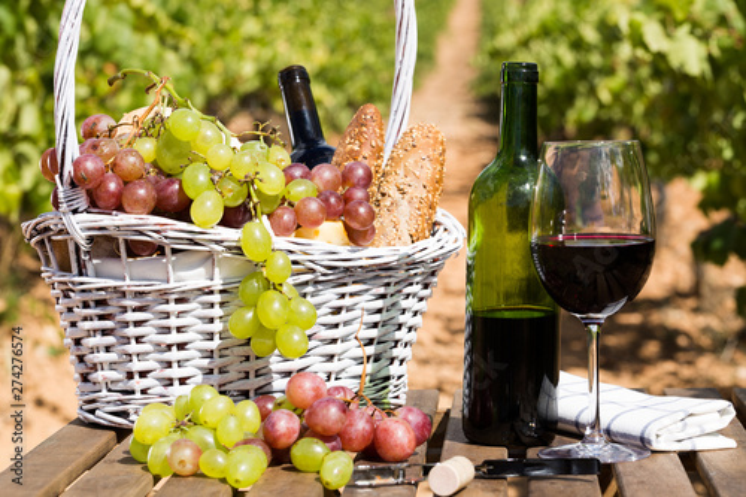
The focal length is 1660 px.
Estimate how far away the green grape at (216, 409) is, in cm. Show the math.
Endpoints: (201, 424), (229, 397)
True span ≈ 2.9 cm
Span in pixels = √((229 − 201)² + (424 − 397)²) = 39 px
Distance = focal length × true span ÷ span in pixels = 1660 × 2.9 ÷ 39 = 123.4 cm
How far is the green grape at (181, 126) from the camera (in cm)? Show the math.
Endpoints: (166, 124), (201, 124)
True span ≈ 2.7 cm
Span in pixels = 201 − 166 = 35 px
Distance = focal length × true span ÷ span in pixels = 1660 × 2.7 ÷ 35 = 128.1 cm
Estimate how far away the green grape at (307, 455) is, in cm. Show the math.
Endpoints: (290, 451), (330, 451)
True span ≈ 2.9 cm
Span in pixels = 330 − 290 = 40 px
Distance = focal length × true span ÷ span in pixels = 1660 × 2.9 ÷ 40 = 120.3 cm
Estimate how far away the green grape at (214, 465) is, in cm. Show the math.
Endpoints: (213, 448), (213, 478)
True span ≈ 2.2 cm
Span in pixels = 478 − 448 = 30 px
Distance = focal length × true span ÷ span in pixels = 1660 × 2.2 ÷ 30 = 121.7 cm
